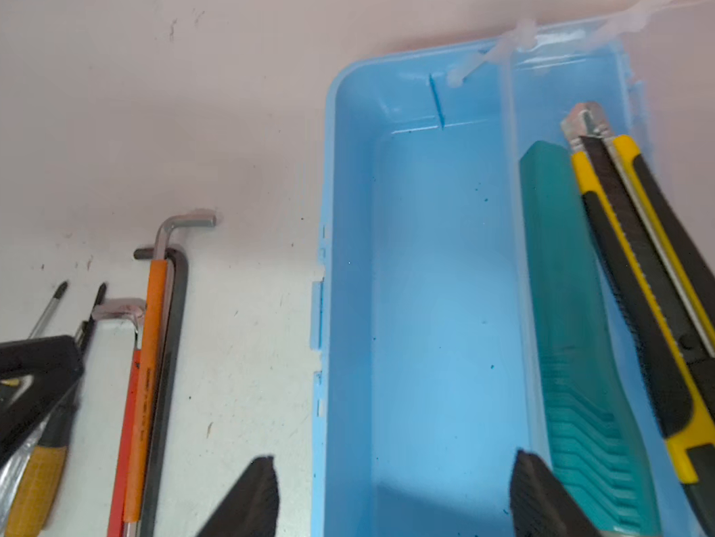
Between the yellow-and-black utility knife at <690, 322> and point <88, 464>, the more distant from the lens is point <88, 464>.
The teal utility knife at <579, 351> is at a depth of 17.2 centimetres.
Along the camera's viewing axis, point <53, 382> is 16.6 centimetres out.
